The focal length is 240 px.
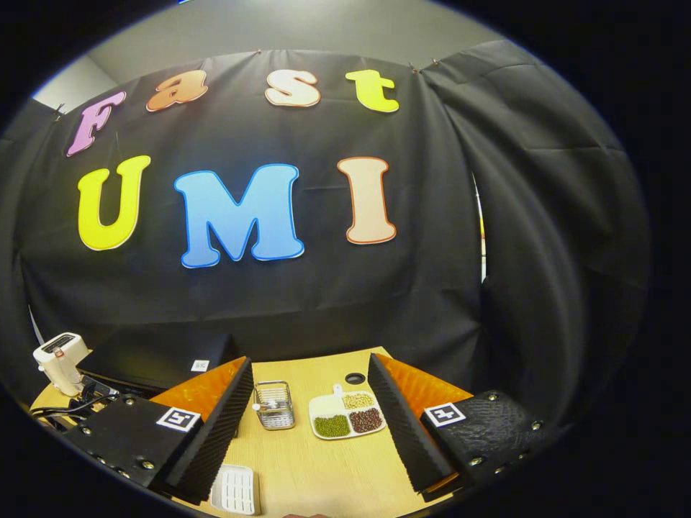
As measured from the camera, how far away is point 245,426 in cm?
31.6

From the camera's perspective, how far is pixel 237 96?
0.497m

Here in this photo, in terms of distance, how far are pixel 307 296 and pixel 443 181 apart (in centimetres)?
62.6

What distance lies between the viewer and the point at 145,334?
0.354 metres

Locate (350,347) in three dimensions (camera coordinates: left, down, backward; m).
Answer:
(-0.023, 0.308, -0.668)

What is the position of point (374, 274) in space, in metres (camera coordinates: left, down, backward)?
(-0.087, 0.051, -0.678)

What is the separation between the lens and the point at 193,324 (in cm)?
50.7

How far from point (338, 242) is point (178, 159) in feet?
1.756

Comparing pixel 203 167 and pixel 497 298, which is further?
pixel 497 298

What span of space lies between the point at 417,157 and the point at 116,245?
3.261 feet

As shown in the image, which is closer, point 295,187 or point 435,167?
point 295,187

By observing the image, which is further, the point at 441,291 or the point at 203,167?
the point at 441,291

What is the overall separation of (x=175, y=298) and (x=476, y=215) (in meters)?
1.007

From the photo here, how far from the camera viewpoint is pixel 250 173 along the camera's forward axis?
1.772 feet

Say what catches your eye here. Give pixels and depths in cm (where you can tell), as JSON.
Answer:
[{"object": "divided dish", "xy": [349, 416], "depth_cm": 37.0}, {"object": "white tray", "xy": [235, 489]}, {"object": "wire basket", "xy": [273, 404]}, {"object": "toaster", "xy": [57, 354]}]

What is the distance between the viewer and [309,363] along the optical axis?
1.931 feet

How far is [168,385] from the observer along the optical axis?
221mm

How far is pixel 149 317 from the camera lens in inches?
17.84
